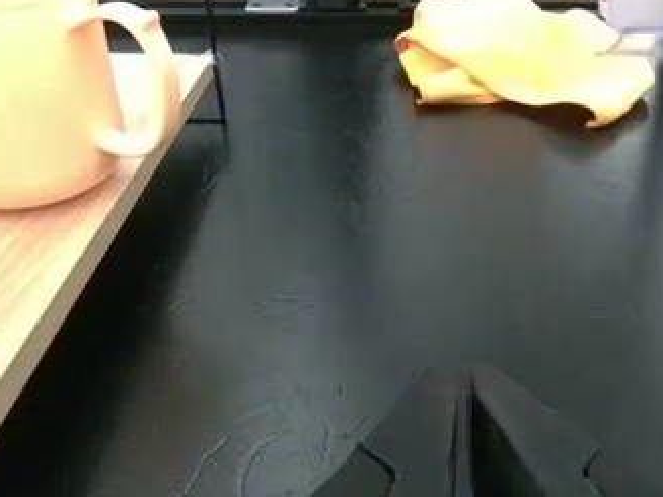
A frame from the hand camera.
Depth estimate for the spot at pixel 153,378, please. 25.3 centimetres
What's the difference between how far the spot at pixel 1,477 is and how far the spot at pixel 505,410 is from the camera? 13.4 centimetres
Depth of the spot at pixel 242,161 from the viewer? 40.9 centimetres
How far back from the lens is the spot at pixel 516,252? 31.6 centimetres
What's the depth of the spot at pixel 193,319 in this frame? 28.2 centimetres
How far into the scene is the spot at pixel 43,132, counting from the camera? 26.4 centimetres
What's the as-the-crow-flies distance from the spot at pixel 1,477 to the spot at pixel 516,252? 23.1 centimetres
